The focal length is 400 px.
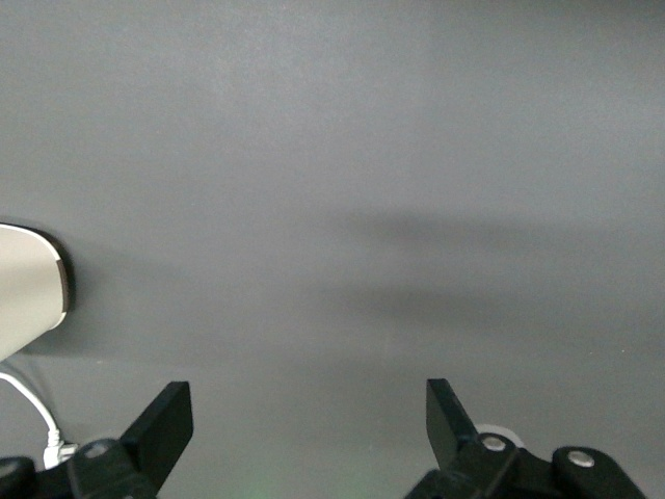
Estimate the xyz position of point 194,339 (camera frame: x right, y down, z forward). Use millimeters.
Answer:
(-182, 111, 520)

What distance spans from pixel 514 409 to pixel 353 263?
0.298 meters

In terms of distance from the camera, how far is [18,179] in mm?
464

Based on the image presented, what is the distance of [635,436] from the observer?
0.540m

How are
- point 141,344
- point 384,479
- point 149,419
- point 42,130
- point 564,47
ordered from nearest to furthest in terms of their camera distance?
point 149,419 < point 564,47 < point 42,130 < point 141,344 < point 384,479

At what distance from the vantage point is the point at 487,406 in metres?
0.534

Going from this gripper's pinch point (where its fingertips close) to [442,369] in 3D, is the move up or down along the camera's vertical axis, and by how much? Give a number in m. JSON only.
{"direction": "down", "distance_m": 0.087}

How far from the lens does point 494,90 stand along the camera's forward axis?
417 mm

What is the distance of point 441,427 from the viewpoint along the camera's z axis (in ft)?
0.422

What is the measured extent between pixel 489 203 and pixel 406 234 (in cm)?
9.9

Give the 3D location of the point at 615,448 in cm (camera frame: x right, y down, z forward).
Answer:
(38.4, 26.7, 54.8)

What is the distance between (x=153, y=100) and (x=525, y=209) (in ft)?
1.404

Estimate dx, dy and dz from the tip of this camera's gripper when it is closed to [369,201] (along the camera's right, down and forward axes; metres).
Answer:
(0.048, -0.122, 0.293)

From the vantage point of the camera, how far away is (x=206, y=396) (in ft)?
1.795

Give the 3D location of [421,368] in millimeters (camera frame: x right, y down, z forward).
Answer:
(111, 148, 520)

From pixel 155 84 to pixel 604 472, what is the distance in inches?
18.92

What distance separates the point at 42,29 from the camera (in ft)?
1.363

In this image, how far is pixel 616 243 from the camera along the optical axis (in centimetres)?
46.1

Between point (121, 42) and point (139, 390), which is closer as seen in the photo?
point (121, 42)

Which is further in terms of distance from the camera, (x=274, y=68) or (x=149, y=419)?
(x=274, y=68)

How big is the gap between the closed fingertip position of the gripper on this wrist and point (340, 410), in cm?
40.9

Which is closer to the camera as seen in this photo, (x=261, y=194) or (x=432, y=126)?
(x=432, y=126)

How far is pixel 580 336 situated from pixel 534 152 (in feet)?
0.787

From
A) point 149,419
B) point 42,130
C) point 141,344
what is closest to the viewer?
point 149,419

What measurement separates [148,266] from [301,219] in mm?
200

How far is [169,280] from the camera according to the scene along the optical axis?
496 mm

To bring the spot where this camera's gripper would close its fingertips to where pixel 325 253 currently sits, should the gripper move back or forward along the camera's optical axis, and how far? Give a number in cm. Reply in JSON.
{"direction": "forward", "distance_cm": 31.4}
